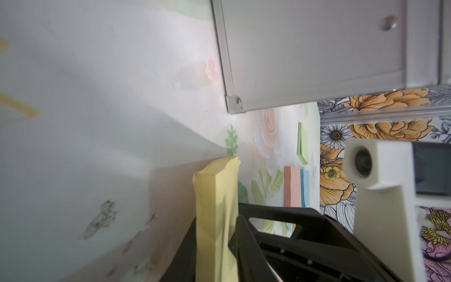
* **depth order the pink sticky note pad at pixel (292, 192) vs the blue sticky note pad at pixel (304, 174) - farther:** the blue sticky note pad
